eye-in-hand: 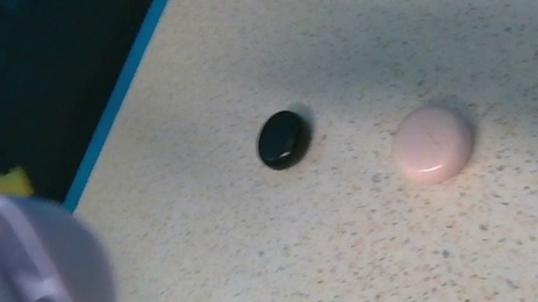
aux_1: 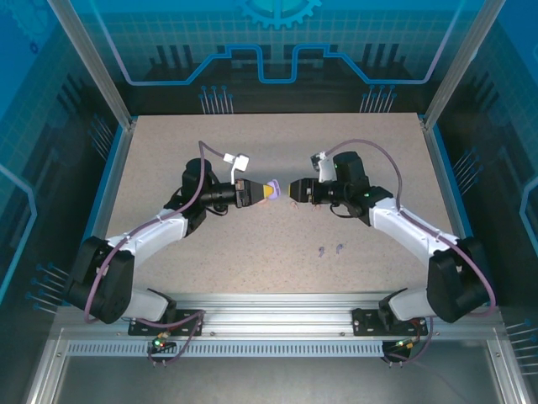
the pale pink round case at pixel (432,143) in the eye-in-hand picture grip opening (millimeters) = 49
